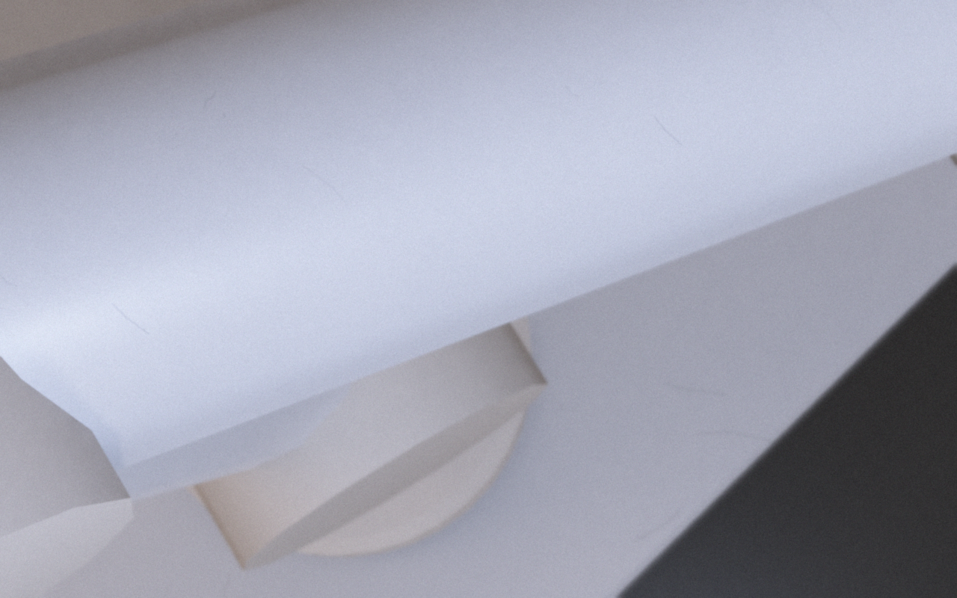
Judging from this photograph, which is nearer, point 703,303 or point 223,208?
point 223,208

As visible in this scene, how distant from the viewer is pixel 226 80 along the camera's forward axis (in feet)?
0.888

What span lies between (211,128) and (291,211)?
0.016 meters

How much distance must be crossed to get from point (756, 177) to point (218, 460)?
12.2 cm

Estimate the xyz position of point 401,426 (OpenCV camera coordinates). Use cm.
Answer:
(-1.6, 2.6, 40.4)

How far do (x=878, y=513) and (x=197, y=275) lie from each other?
1.054 meters

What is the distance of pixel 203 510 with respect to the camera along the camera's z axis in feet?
1.808

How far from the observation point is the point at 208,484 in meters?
0.424

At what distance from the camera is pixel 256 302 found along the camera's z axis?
0.879 feet

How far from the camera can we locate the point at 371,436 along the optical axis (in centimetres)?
40.4

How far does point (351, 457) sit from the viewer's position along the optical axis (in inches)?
15.90

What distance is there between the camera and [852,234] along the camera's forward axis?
55.7 centimetres

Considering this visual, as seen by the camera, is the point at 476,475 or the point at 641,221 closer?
the point at 641,221

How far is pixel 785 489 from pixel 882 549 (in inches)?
2.86

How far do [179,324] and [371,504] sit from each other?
20.9cm

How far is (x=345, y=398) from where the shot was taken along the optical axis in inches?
15.97

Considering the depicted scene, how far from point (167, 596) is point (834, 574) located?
784mm

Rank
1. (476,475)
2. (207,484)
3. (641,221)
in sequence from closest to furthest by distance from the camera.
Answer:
(641,221) → (207,484) → (476,475)

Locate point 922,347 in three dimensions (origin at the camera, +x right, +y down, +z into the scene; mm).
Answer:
(291, 32, 1280)

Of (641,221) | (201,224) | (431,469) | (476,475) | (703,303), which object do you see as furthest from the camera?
(703,303)

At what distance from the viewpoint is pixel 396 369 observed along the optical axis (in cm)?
40.8

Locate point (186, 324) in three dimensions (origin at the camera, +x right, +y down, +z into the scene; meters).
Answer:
(-0.040, 0.003, 0.264)
